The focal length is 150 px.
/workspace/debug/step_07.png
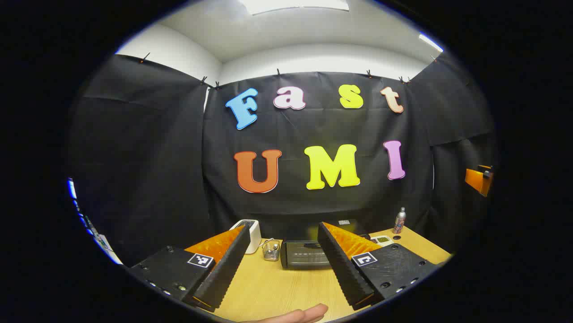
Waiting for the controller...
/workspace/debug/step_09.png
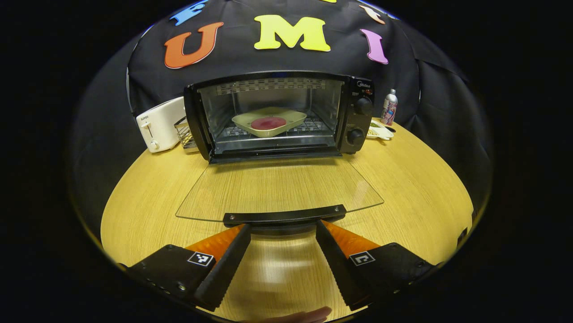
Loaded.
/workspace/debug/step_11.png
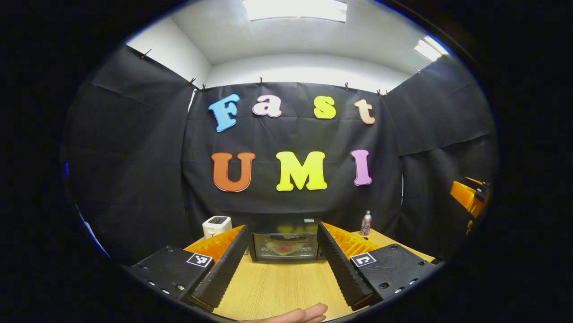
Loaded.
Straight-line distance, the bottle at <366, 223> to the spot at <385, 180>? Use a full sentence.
As the crow flies, the bottle at <366, 223> to the spot at <385, 180> is 432 mm.
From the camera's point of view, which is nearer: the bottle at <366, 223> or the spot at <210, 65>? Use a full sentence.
For the bottle at <366, 223> versus the spot at <210, 65>, closer to the camera is the bottle at <366, 223>.
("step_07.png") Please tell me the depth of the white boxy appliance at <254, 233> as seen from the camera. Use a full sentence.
The depth at the white boxy appliance at <254, 233> is 609 mm.
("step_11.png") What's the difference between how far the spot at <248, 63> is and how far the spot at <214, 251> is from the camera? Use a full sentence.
The extra depth of the spot at <248, 63> over the spot at <214, 251> is 1399 mm.
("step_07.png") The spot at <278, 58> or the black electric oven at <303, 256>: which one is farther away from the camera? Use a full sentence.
For the spot at <278, 58> versus the black electric oven at <303, 256>, the deeper object is the spot at <278, 58>.
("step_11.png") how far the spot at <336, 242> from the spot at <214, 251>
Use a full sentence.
The Euclidean distance from the spot at <336, 242> to the spot at <214, 251> measures 100 mm.
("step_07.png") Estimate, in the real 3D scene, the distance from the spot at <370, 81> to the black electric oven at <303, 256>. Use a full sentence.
The black electric oven at <303, 256> lies at a distance from the spot at <370, 81> of about 1358 mm.
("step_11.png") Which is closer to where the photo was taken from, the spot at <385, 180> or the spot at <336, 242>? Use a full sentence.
Comparing the spot at <385, 180> with the spot at <336, 242>, the nearer to the camera is the spot at <336, 242>.
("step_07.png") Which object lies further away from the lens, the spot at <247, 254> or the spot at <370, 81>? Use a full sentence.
Between the spot at <247, 254> and the spot at <370, 81>, the more distant from the lens is the spot at <370, 81>.
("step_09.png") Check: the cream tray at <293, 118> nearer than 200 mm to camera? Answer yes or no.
no
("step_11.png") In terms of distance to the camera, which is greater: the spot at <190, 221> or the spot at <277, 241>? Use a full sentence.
Between the spot at <277, 241> and the spot at <190, 221>, the one that lies farther from the camera is the spot at <190, 221>.
